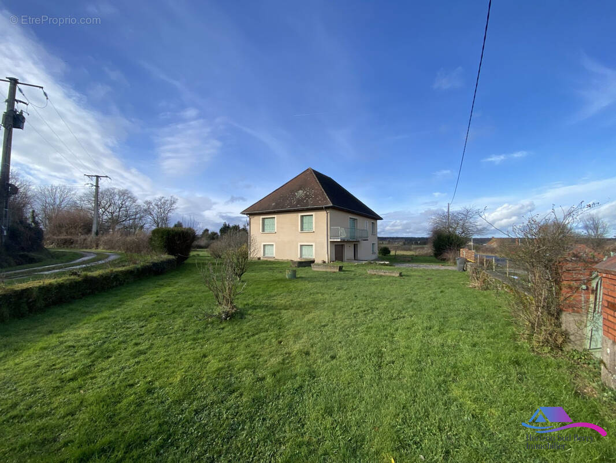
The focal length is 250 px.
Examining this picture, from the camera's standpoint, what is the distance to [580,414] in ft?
7.76

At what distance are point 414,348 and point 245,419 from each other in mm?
2672

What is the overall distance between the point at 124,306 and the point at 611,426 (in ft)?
28.2

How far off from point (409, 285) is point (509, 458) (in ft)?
24.8

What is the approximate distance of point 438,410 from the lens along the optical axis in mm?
2561

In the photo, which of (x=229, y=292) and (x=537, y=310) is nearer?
(x=537, y=310)

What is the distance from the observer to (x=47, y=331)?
16.3 ft

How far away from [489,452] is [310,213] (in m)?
18.0

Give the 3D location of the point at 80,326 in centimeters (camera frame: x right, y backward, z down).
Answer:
(-475, -522, 197)

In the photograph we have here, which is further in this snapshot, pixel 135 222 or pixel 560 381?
pixel 135 222

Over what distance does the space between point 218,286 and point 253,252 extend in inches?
619

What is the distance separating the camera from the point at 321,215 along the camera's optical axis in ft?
62.8

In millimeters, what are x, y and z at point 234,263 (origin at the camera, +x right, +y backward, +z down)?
(-2215, -7535, 947)

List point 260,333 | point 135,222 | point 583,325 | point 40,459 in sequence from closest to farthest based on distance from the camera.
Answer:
point 40,459 < point 583,325 < point 260,333 < point 135,222

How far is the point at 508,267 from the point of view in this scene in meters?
4.69

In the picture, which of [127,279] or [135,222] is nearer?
[127,279]

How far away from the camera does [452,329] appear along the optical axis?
4.70m

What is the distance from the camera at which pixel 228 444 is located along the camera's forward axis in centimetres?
225

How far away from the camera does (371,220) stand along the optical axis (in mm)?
26078

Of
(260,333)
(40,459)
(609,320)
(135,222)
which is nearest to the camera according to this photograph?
(40,459)

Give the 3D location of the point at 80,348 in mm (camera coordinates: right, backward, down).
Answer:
(-3830, -4211, 1956)

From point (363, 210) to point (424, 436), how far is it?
74.3ft

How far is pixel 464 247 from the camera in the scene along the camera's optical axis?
933 inches
